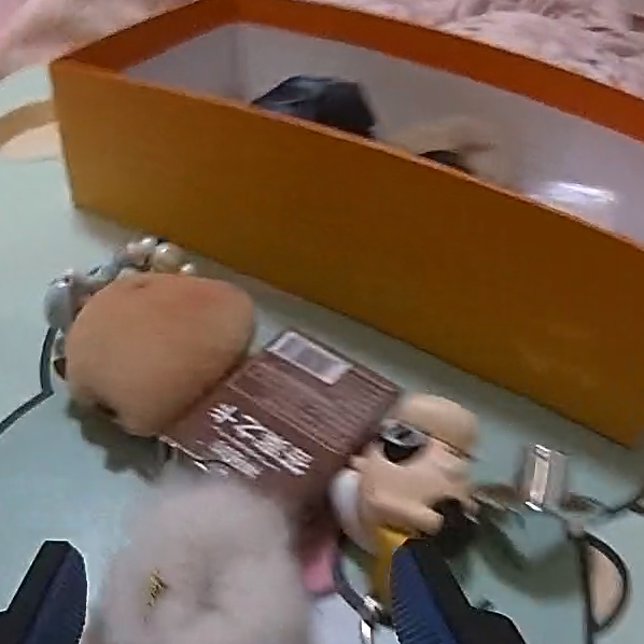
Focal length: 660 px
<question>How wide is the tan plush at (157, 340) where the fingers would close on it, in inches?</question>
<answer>Close to 2 inches.</answer>
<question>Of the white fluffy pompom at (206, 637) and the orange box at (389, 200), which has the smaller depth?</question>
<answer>The white fluffy pompom is the nearer one.</answer>
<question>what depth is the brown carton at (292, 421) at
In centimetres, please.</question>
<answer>Close to 17 centimetres.</answer>
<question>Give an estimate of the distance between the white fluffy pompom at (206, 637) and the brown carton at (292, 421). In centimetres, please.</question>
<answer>I get 6 centimetres.</answer>
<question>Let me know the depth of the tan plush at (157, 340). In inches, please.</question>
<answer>The camera is 7 inches from the tan plush at (157, 340).</answer>
